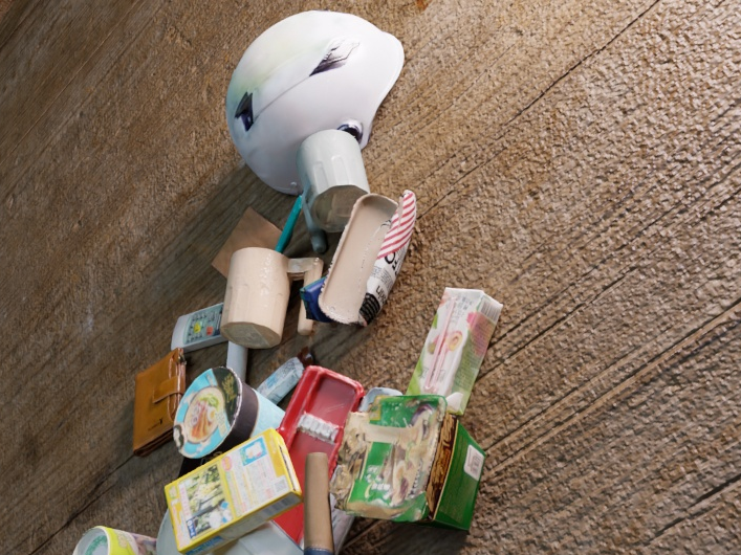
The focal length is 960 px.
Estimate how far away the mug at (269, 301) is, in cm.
121.1
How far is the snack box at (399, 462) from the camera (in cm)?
89.5
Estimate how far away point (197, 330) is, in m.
1.327
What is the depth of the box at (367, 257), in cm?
109.8
